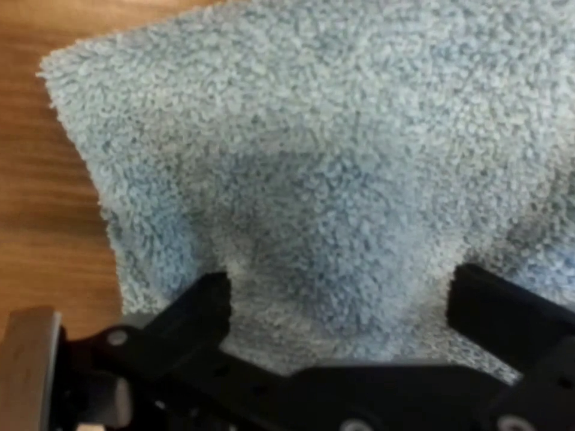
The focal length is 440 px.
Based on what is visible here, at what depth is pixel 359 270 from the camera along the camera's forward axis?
13.6cm

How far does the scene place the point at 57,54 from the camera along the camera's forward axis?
0.113 metres

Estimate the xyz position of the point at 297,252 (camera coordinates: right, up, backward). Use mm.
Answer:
(3, -11, -135)

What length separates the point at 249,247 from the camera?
0.137m

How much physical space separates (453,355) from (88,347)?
11.8 cm

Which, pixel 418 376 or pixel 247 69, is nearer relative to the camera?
pixel 418 376

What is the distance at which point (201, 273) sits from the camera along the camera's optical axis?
136 millimetres

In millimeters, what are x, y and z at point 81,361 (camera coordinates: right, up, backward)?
(-45, -32, -94)

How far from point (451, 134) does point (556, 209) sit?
41 mm

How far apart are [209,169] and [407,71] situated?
6.1 cm

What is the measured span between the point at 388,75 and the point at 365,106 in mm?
10

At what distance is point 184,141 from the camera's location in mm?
122

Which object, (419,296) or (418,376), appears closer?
(418,376)

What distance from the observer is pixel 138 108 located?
4.63 inches

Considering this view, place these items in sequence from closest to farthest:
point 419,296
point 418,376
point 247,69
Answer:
point 418,376
point 247,69
point 419,296

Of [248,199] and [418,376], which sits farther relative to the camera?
[248,199]

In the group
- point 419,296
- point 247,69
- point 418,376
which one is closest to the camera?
point 418,376

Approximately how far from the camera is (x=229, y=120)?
0.394 ft

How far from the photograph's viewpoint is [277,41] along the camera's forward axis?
117 mm

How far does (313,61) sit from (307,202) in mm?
39

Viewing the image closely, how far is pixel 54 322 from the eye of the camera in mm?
95

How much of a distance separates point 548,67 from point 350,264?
0.076m

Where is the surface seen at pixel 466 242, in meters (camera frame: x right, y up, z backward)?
(0.056, -0.008, -0.142)
